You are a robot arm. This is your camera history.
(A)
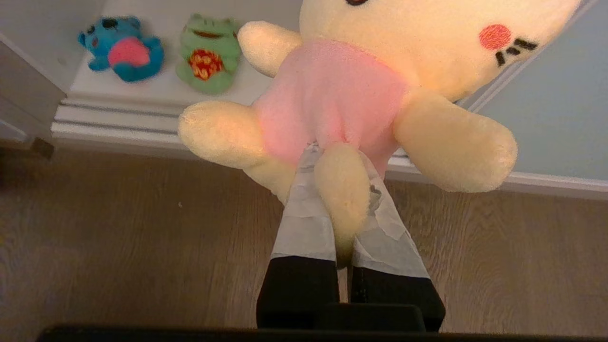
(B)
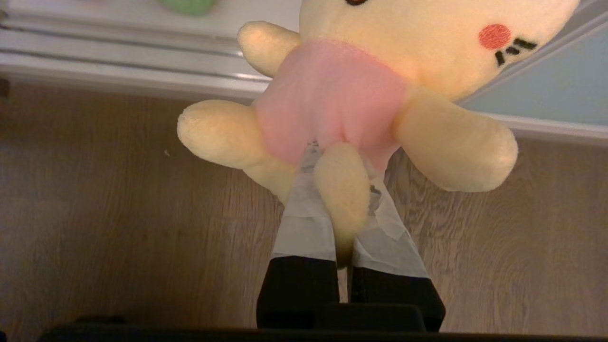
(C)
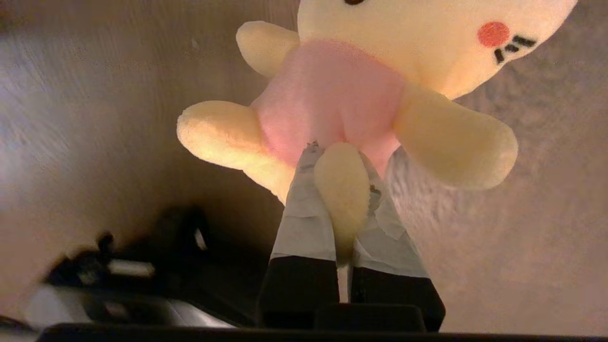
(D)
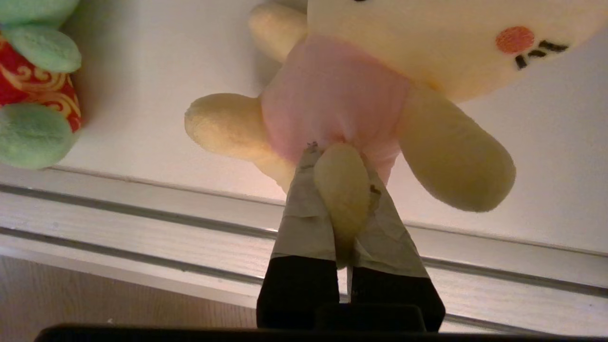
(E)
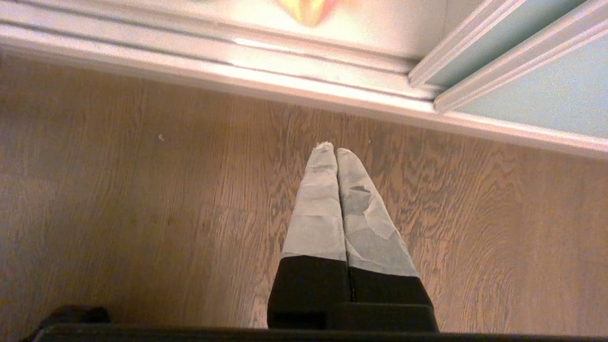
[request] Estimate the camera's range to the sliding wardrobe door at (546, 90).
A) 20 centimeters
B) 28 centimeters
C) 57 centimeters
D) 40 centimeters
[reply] D
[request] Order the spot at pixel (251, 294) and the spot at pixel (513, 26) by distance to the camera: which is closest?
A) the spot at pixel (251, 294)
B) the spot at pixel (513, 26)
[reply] B
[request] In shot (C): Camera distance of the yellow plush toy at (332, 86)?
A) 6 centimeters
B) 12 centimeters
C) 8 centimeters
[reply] B
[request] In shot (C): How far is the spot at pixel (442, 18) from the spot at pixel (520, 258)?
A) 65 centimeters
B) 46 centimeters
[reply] A
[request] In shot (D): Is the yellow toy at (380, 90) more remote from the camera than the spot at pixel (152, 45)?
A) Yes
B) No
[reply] B
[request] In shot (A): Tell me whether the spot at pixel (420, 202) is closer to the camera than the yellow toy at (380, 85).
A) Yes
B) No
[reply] B
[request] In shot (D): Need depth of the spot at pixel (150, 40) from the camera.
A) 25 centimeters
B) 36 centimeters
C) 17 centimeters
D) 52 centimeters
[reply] C
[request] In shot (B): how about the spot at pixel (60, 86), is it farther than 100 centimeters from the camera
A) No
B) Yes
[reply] A
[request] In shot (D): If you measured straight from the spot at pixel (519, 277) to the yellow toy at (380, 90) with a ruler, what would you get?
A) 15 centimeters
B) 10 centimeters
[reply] A
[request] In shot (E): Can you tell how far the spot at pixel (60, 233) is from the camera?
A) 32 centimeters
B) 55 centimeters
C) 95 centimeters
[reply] B
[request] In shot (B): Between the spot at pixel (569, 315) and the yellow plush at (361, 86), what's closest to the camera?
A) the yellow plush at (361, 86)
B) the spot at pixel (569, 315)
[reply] A
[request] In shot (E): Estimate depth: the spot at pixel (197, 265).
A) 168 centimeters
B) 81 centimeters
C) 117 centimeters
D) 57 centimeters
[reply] D
